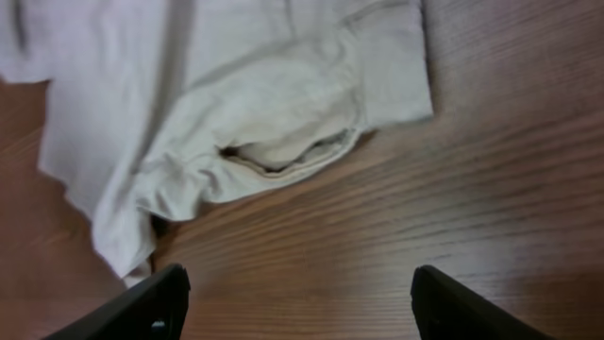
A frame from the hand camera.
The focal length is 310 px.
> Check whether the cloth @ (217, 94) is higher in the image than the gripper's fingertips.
Yes
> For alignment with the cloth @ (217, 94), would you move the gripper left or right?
Left
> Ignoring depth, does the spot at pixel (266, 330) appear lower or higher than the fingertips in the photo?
Lower
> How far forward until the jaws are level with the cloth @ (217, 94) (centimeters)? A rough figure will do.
20 cm
